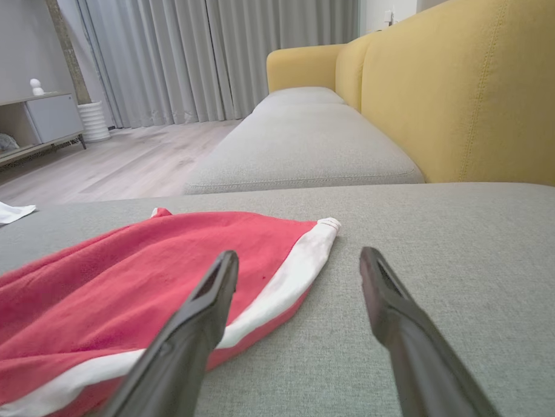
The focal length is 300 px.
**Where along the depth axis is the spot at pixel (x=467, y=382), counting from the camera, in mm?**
57 millimetres

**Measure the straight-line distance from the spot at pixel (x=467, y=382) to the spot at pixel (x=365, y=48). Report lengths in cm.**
172.6 centimetres

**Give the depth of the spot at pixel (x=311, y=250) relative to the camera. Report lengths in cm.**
27.0 centimetres

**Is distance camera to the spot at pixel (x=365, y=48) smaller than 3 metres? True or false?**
true

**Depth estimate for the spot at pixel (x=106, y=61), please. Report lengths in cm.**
362.9 centimetres

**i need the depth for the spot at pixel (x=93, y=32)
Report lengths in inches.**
138.4 inches

